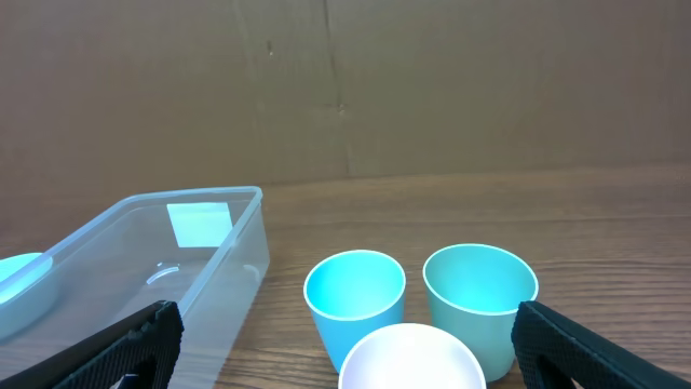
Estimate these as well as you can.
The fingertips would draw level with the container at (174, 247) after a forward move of 31.2 cm.
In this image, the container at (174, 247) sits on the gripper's left.
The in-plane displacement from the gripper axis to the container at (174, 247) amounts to 22.2 cm left and 18.3 cm down.
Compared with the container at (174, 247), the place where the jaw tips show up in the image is lower.
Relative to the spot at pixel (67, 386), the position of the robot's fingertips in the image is higher.
